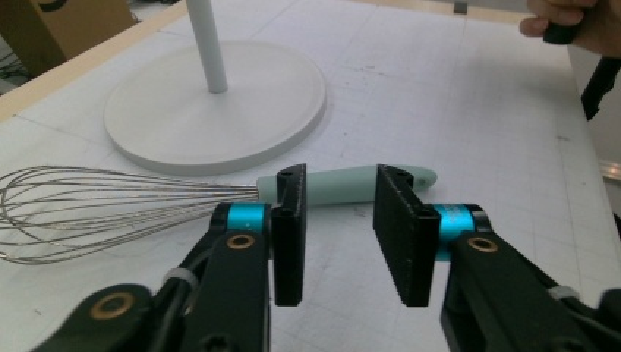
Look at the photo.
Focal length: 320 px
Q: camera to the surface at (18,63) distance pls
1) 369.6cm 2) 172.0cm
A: 2
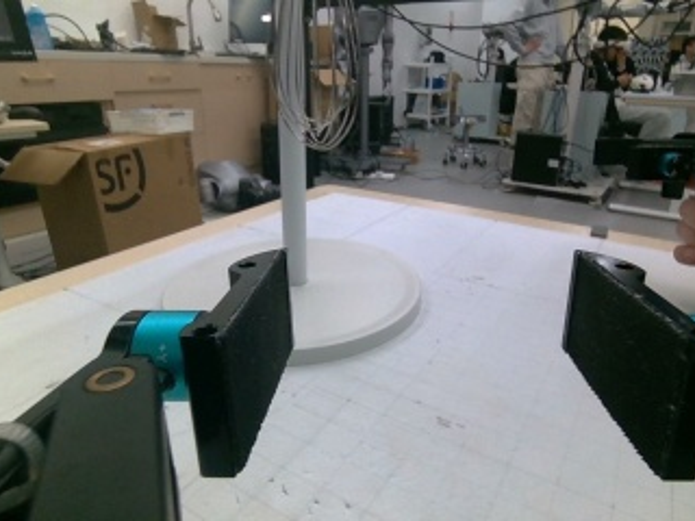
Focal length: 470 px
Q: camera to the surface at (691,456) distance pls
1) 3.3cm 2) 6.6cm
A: 2
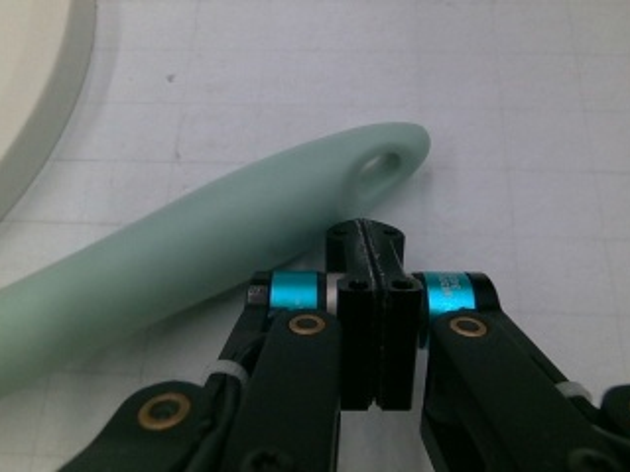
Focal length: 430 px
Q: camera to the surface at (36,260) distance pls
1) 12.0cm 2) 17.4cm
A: 1
